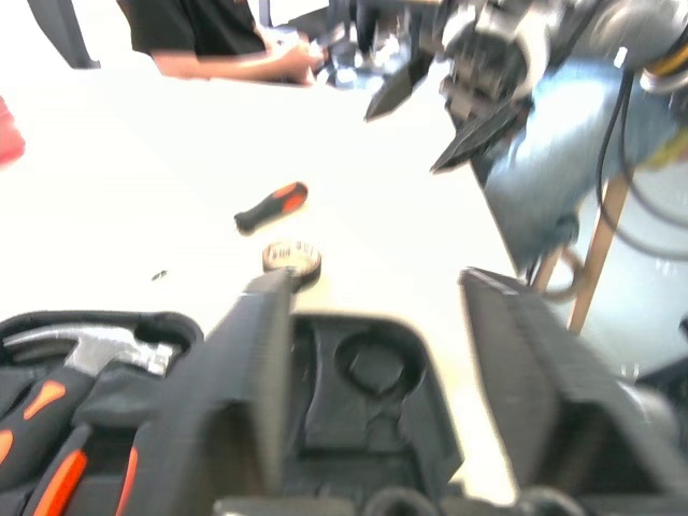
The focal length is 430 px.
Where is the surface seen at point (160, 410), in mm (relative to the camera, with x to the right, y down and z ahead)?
(-32, 26, 74)

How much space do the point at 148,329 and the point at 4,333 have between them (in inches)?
3.17

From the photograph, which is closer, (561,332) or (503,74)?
(561,332)

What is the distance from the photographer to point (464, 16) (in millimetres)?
279

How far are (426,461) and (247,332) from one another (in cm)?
18.7

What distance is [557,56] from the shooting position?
0.936 feet

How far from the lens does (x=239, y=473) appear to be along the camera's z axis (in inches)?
2.89

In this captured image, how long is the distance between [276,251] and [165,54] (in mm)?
811

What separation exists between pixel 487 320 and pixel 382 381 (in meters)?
0.181

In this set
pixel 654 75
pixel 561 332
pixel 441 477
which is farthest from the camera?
pixel 654 75

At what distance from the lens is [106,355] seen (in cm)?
26.2

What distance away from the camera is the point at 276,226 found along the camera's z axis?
0.374 meters

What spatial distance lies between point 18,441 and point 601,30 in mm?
444

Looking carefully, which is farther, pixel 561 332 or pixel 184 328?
pixel 184 328

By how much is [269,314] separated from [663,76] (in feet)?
1.329

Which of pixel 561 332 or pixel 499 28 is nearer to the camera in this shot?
pixel 561 332

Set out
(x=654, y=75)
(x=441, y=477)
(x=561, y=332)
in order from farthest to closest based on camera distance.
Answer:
(x=654, y=75) → (x=441, y=477) → (x=561, y=332)

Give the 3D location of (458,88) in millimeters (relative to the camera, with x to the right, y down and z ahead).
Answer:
(79, -120, 291)

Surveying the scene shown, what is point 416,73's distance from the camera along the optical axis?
0.302m

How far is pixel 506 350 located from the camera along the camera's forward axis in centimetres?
7.6

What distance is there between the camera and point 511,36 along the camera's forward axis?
0.263 metres

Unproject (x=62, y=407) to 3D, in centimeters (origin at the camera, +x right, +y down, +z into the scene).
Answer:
(-15.7, 8.2, 23.4)

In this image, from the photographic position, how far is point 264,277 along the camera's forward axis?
9.0 centimetres
